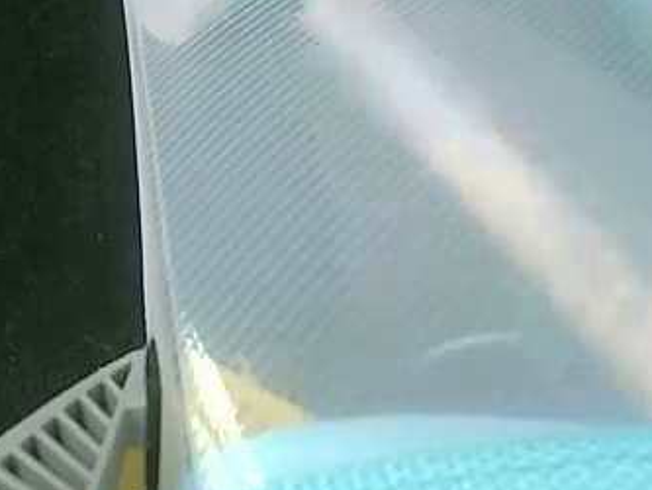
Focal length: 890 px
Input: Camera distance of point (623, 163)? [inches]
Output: 8.7 in
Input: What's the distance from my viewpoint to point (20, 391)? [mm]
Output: 217 mm
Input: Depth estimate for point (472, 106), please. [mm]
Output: 222 mm
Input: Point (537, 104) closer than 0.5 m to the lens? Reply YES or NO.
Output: YES
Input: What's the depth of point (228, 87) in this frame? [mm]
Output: 210 mm
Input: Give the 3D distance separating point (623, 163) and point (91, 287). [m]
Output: 0.134 m
